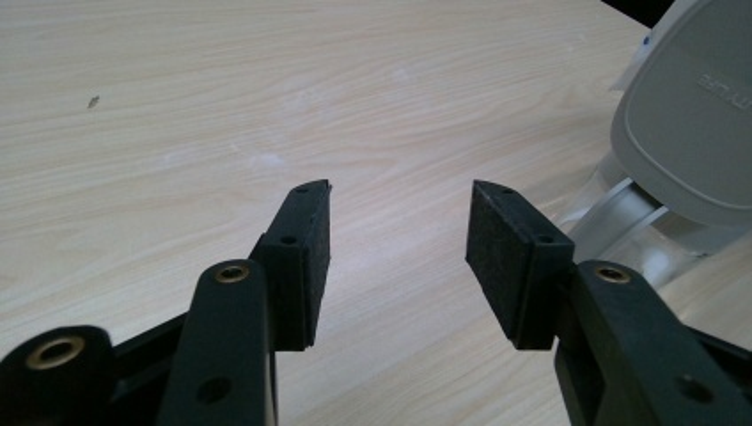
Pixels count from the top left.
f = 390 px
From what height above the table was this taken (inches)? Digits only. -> 8.1
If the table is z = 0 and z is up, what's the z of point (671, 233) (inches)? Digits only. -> 3.0
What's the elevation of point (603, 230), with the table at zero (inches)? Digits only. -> 2.8
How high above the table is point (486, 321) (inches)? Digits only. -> 0.0
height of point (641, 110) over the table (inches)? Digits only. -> 4.8
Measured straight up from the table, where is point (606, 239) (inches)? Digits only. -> 2.6
